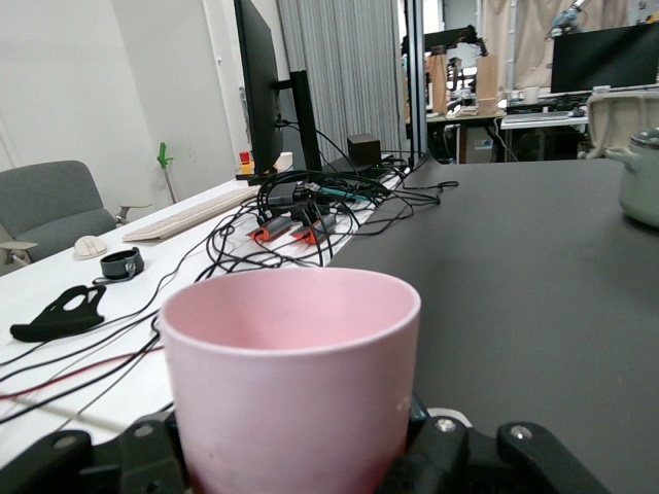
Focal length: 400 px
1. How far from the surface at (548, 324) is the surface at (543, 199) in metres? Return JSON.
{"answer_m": 0.504}
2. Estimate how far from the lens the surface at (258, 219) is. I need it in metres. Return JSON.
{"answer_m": 0.878}
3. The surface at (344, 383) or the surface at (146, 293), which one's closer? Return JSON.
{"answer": "surface at (344, 383)"}
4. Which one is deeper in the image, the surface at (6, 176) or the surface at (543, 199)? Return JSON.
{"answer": "surface at (6, 176)"}
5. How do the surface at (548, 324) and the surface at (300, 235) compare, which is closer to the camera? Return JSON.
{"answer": "surface at (548, 324)"}
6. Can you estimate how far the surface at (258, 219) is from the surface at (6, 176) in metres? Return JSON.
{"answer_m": 1.424}
